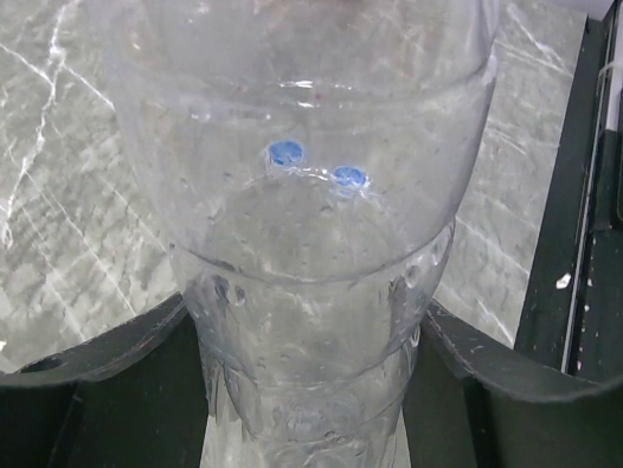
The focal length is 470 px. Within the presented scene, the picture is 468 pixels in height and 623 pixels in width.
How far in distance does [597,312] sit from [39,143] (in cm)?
39.8

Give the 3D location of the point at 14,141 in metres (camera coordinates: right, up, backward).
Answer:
(-0.217, 0.068, -0.344)

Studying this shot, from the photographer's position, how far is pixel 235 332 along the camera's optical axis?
10.9cm

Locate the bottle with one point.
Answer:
(307, 239)

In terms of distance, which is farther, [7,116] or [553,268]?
[7,116]

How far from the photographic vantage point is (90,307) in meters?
0.267

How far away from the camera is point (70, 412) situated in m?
0.061

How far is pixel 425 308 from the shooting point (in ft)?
0.378

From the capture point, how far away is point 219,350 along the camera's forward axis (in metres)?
0.114

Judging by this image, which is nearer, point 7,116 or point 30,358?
point 30,358

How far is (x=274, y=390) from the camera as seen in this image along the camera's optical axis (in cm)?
10.9

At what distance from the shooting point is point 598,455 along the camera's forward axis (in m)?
0.040

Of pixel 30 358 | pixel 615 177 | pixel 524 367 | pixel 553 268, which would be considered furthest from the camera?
pixel 615 177

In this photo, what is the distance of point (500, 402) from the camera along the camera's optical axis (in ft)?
0.200

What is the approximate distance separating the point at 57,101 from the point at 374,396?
1.210ft

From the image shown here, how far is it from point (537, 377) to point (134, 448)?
0.067 m

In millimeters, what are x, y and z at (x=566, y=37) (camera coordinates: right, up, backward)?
(273, 210, -479)

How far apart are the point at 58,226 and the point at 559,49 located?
1.598ft
